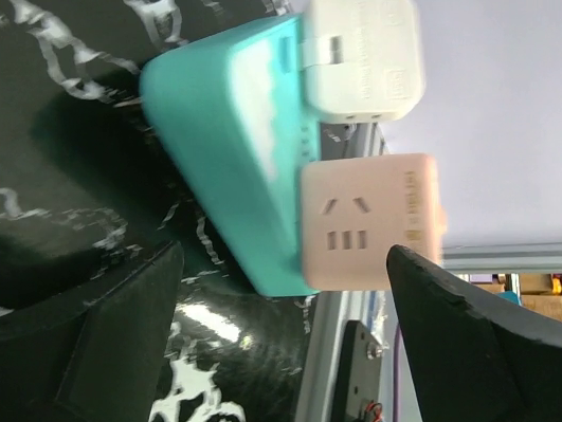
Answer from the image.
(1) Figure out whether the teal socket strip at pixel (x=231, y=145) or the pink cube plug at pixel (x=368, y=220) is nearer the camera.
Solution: teal socket strip
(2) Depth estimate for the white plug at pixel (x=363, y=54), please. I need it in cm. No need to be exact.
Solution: 20
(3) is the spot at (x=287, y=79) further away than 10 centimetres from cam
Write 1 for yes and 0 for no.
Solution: 1
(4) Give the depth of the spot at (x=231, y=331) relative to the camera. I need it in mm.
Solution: 198
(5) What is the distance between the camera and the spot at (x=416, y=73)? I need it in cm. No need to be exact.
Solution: 20
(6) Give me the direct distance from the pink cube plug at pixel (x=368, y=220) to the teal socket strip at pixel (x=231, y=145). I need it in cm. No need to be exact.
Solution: 7
